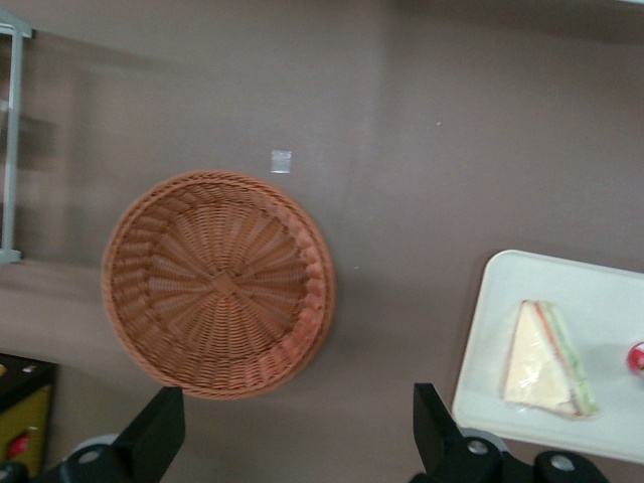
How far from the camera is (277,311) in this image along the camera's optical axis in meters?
0.538

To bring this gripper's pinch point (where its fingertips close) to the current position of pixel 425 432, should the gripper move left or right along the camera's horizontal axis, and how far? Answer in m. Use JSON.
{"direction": "right", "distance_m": 0.045}

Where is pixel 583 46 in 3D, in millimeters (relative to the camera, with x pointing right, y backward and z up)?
(338, -508, 262)

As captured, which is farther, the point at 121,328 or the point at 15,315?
the point at 15,315

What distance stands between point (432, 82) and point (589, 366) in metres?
0.452

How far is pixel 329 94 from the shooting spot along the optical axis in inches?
20.44

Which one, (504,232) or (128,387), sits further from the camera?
(128,387)

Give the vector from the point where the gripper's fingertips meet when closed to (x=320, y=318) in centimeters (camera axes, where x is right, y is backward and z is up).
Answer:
(0.6, -32.8, -3.7)

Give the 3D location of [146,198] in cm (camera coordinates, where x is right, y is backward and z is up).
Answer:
(-22.0, -47.8, 6.0)

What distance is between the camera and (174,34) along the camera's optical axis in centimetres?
51.4

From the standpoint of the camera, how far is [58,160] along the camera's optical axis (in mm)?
534

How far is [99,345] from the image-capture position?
563 mm

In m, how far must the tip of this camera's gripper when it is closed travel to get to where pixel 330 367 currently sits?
0.414

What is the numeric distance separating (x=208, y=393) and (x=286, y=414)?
0.125m

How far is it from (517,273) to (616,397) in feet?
0.762

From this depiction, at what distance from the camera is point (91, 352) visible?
56.4 centimetres

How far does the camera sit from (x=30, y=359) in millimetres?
561

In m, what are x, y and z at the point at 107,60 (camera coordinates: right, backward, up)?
(-0.292, -0.519, 0.250)

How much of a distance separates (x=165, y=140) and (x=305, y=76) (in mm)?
208

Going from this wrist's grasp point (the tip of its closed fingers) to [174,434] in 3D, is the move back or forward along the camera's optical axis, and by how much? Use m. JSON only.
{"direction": "back", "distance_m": 0.025}

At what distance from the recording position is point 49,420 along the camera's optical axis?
22.68 inches

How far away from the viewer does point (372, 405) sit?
56.4 cm

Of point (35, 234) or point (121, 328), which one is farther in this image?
point (35, 234)

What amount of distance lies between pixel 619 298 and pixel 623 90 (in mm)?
279

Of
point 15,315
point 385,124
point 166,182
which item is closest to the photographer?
point 166,182

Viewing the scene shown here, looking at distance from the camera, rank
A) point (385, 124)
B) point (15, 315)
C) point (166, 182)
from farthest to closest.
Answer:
point (15, 315) > point (385, 124) > point (166, 182)

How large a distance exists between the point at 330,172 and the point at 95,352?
0.428 meters
